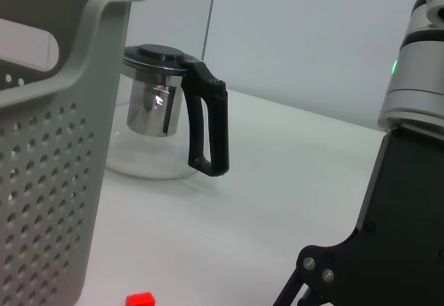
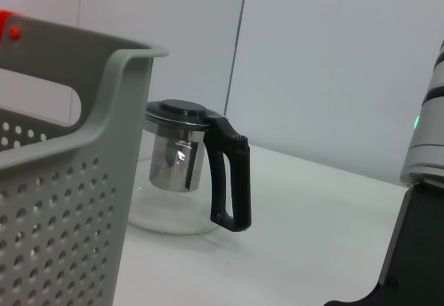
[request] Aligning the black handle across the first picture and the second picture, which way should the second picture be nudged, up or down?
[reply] up
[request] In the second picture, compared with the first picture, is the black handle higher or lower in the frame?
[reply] lower
